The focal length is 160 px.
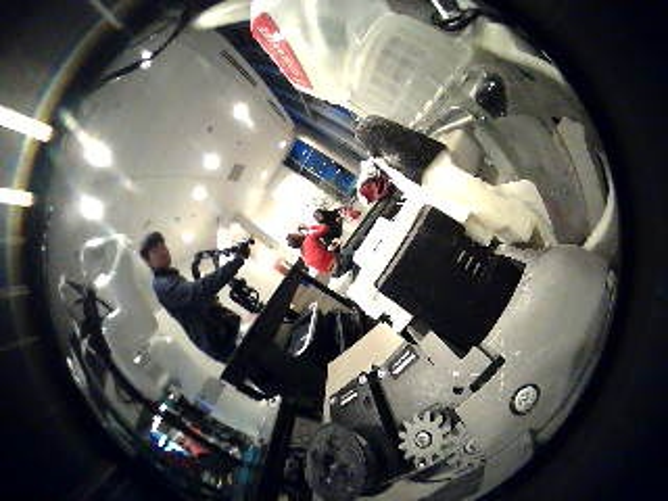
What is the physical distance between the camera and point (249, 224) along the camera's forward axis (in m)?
5.78

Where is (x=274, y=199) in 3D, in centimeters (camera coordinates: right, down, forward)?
(-252.2, -206.4, 641.9)

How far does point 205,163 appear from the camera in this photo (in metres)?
2.92

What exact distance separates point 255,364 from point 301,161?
7531mm

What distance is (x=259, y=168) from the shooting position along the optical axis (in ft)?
16.71

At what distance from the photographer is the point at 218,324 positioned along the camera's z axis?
725mm

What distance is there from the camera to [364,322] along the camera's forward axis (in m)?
1.06

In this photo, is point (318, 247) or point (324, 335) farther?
point (318, 247)

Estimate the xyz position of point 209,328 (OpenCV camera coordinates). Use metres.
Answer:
(-0.710, 0.470, 0.695)

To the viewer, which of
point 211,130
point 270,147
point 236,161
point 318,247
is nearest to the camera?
point 318,247

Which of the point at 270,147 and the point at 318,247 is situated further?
the point at 270,147

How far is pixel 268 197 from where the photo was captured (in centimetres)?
638.3

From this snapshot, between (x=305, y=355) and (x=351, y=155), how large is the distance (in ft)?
20.43

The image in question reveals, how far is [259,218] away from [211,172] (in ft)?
10.43

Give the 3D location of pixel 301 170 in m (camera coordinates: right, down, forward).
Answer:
(-1.413, -3.469, 6.610)

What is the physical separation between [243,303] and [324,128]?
19.178ft

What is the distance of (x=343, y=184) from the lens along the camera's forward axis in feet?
22.00

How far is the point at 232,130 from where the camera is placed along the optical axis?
3.02m

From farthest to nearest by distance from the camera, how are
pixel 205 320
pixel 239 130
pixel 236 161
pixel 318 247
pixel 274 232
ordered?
1. pixel 274 232
2. pixel 236 161
3. pixel 239 130
4. pixel 318 247
5. pixel 205 320

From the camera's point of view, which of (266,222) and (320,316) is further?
(266,222)

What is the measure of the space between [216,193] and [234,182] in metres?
0.76

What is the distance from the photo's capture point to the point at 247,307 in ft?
3.37

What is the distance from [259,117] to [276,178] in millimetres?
3045
